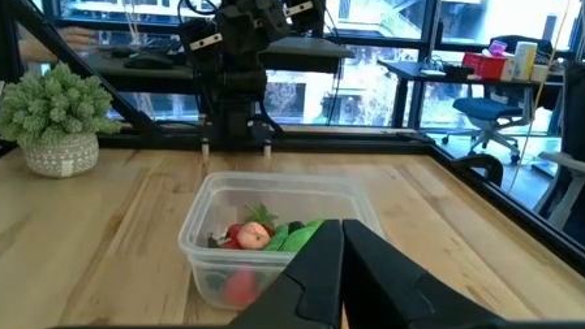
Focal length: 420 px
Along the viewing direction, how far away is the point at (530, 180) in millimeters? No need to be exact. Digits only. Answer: 3168
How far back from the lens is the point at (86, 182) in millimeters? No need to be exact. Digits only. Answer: 591
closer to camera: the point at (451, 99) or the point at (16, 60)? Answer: point at (16, 60)
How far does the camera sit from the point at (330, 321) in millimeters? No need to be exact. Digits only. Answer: 58
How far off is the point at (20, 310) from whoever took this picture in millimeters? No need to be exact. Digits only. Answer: 346
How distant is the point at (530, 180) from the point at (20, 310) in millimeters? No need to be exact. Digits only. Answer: 3492
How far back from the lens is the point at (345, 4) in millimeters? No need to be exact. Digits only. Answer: 3472
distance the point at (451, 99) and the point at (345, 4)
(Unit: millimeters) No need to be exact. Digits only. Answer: 1253
